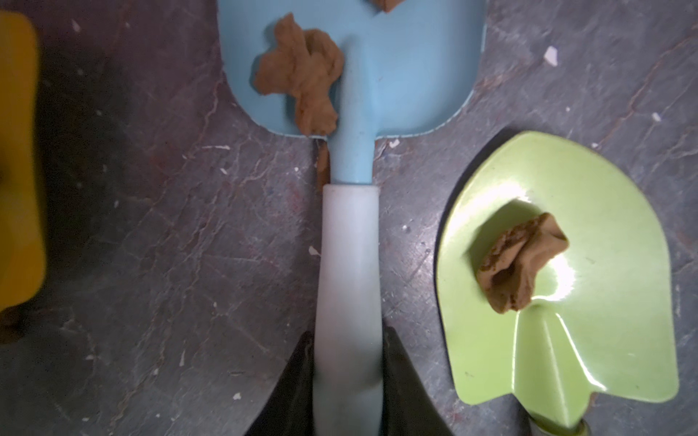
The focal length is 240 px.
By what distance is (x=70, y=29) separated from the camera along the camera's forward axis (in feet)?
0.247

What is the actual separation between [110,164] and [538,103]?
0.145 metres

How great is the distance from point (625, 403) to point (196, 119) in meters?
0.200

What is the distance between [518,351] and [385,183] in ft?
0.259

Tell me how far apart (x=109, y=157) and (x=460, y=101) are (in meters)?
0.118

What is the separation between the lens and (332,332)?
7.1 centimetres

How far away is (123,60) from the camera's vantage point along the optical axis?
77mm

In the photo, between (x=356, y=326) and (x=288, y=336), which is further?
(x=288, y=336)

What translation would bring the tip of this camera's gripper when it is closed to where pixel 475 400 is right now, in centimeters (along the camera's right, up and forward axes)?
(5.1, -2.2, 0.3)

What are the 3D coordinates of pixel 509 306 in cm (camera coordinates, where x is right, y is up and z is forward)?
(5.6, -3.1, 8.4)

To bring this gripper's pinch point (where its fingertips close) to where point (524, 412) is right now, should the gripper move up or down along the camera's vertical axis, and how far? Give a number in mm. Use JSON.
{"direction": "down", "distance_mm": 30}

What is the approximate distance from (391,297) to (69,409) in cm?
13.2

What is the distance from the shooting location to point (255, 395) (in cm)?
9.7

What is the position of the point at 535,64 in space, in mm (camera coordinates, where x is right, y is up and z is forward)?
(62, 45, 81)

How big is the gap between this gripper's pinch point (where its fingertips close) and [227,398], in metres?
0.052

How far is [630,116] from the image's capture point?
85mm

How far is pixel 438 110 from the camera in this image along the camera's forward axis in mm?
82

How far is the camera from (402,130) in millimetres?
82

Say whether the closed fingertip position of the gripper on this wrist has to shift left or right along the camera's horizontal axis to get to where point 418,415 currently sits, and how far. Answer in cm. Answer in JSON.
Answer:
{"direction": "right", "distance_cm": 1.7}

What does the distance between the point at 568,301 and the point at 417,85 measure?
0.091m

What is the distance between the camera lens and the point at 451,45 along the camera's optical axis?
0.079 meters

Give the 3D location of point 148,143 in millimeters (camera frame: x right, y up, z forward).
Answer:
(-66, 20, 81)

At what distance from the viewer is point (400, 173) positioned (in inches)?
3.33
